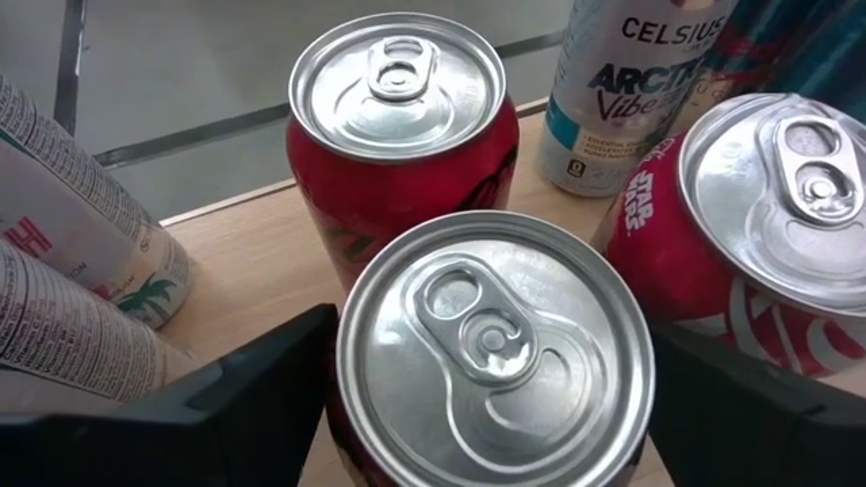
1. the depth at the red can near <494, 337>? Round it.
Roughly 7 centimetres.
